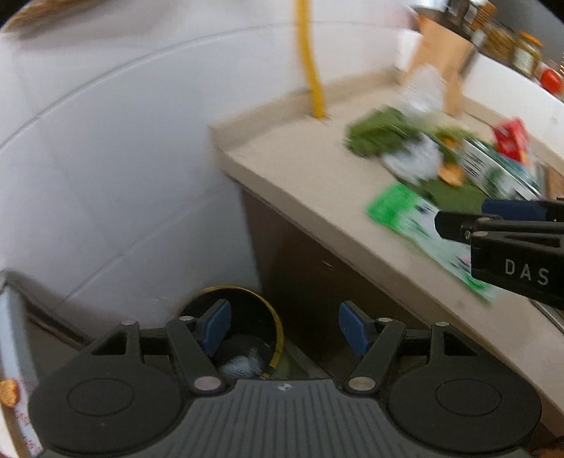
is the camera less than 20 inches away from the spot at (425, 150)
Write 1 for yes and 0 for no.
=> 1
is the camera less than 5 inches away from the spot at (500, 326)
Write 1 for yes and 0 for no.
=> 0
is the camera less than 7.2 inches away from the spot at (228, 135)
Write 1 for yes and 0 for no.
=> 0
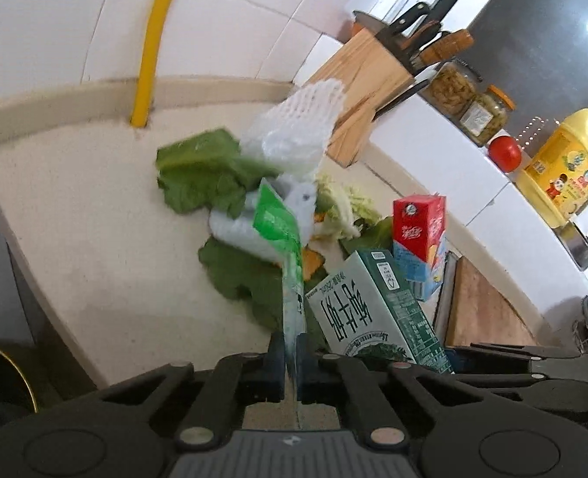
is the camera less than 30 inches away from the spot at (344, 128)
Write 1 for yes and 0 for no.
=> 1
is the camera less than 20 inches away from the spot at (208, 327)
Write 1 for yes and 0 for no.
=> 1
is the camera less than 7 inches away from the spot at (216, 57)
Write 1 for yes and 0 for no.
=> 0
